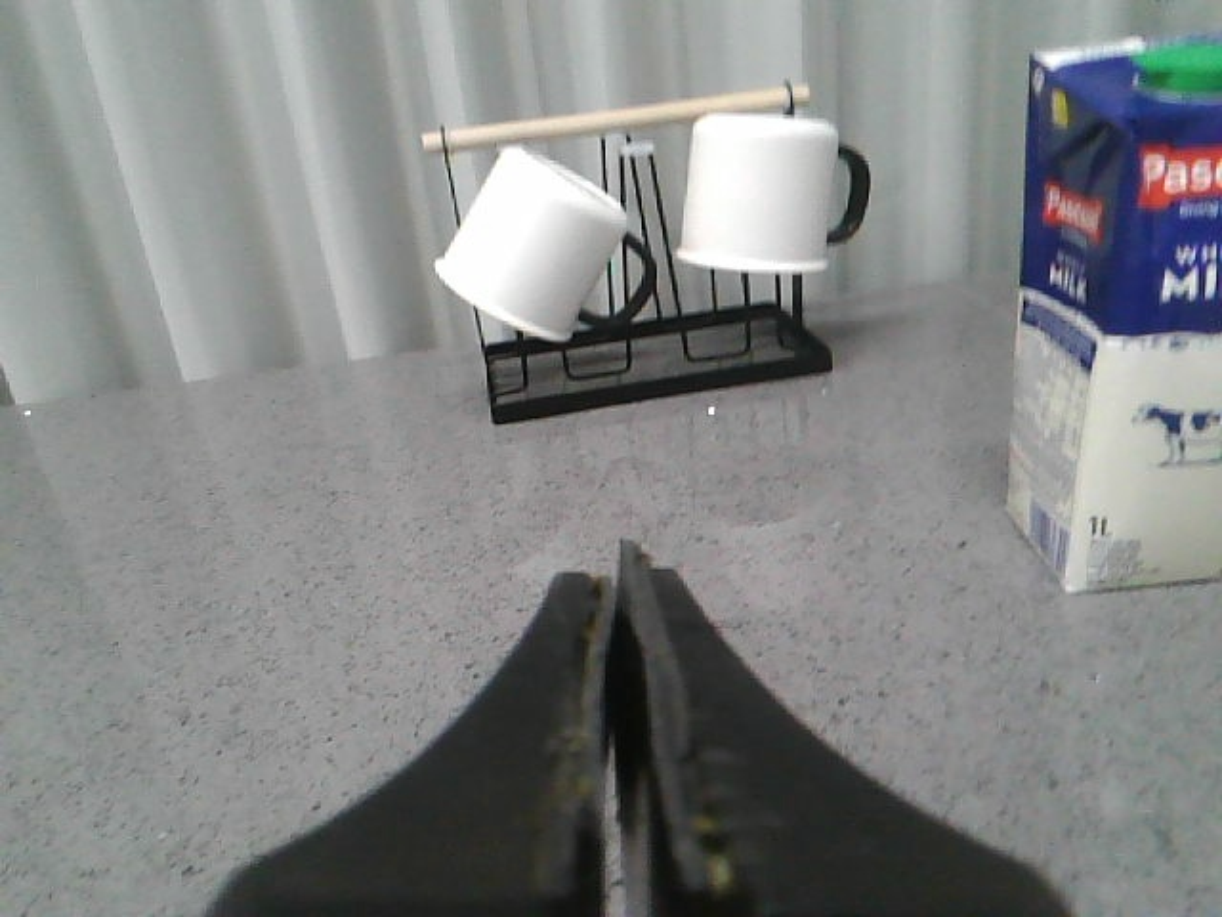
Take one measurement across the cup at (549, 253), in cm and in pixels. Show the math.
Physical size ≈ 12.4 cm
Edge pixels: (470, 208), (640, 306)
Size in the image = √((640 - 470)² + (306 - 208)²) = 196 px
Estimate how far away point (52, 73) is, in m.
0.69
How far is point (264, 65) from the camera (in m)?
0.69
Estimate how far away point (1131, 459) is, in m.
0.35
